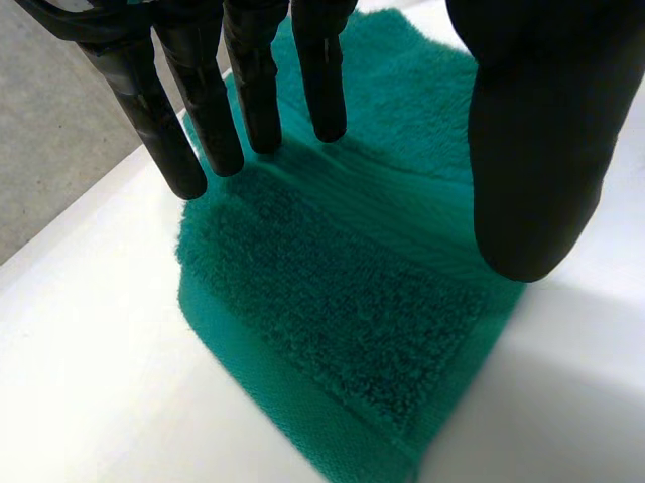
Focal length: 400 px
Q: When you look at this photo, can you tell me which of the two, point (11, 361) or point (565, 468), is positioned farther away from the camera that took it?
[1] point (11, 361) [2] point (565, 468)
A: [1]
Q: Length of the straight line joining point (511, 409) and point (11, 361)?
[1] 10 centimeters [2] 42 centimeters [3] 20 centimeters
A: [2]
Q: What's the distance from my viewpoint to point (209, 404)?
[1] 25 centimeters [2] 55 centimeters
A: [1]
